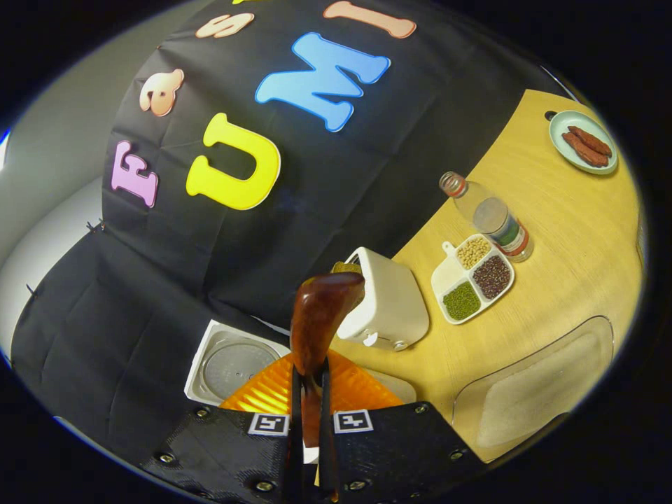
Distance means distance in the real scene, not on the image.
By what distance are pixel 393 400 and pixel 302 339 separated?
5.5cm

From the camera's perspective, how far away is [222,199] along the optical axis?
679 mm

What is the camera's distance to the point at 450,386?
0.30 metres

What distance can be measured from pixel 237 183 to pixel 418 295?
638 mm

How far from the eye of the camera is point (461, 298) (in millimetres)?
384

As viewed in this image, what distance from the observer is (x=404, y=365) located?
1.407ft

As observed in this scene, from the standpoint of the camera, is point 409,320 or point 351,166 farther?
point 351,166

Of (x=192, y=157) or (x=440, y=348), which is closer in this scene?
(x=440, y=348)

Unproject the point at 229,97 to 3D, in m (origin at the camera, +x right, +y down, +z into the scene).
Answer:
(-0.302, -0.547, 0.478)

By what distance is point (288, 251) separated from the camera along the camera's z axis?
79.4 cm

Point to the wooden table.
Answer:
(565, 230)

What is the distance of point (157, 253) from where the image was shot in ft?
2.61

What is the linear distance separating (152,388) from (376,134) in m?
1.50

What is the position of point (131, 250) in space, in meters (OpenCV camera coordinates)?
(-1.019, -0.017, 0.790)

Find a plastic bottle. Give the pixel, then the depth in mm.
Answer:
(492, 217), 251 mm

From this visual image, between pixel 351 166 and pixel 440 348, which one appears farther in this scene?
pixel 351 166

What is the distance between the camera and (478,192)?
243 millimetres

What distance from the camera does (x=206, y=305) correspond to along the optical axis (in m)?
0.94

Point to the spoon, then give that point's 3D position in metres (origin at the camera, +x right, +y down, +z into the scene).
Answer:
(321, 314), at (-0.005, 0.029, 0.090)

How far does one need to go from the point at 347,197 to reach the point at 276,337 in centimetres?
81.9

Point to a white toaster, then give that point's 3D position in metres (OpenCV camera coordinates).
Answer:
(386, 304), at (0.092, 0.104, 0.385)
